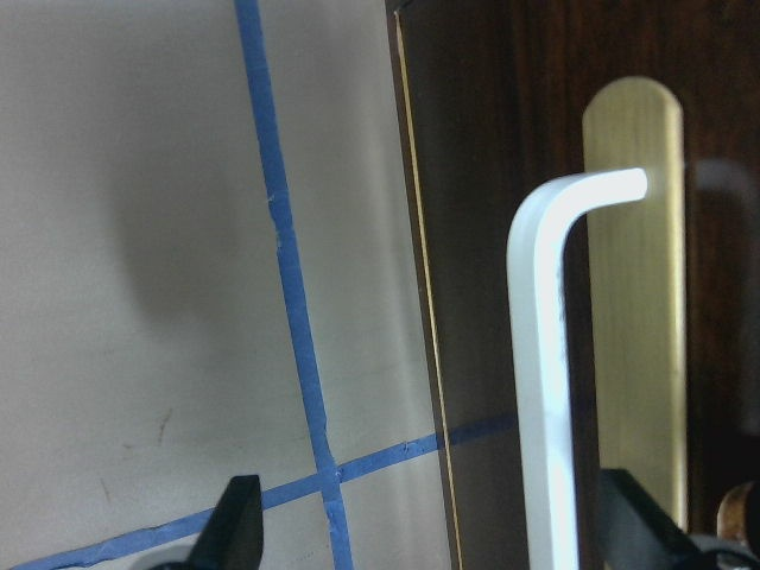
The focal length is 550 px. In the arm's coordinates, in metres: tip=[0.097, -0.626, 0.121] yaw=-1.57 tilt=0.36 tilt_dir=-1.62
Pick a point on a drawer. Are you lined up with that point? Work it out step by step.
Drawer: at (499, 178)
Spot straight below the gripper: (321, 372)
Error right in the image ≈ 0.046 m
Error up in the image ≈ 0.090 m
Image right, in the arm's axes = (cos(yaw), sin(yaw)) = (cos(-1.57), sin(-1.57)) = (0.001, -1.000)
Image up, in the arm's axes = (-sin(yaw), cos(yaw)) = (1.000, 0.001)
Move = error right × image right + error up × image up = 0.046 × (0.001, -1.000) + 0.090 × (1.000, 0.001) = (0.090, -0.046) m
Goal = tip + move = (0.097, -0.626) + (0.090, -0.046) = (0.187, -0.672) m
Length of the move = √(0.090² + (-0.046)²) = 0.101 m
Lined up (within 0.02 m)? 0.101 ≥ 0.02, so no
